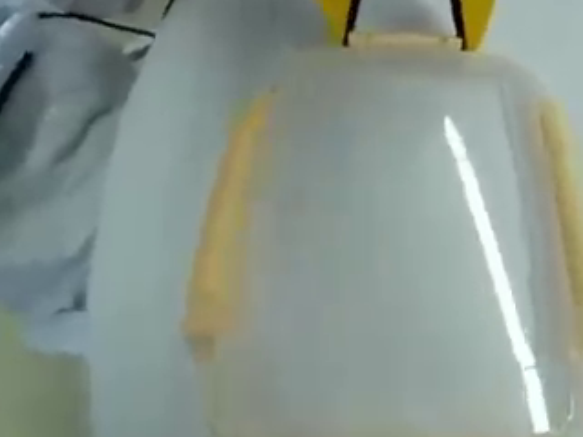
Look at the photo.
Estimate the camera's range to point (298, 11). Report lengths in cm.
23.7 cm.
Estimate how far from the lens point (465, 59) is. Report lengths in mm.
183 mm.
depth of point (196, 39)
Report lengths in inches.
9.7 in.
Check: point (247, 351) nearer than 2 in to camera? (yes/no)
No.
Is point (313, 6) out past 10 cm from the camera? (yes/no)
Yes.
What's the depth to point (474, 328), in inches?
4.5 in.
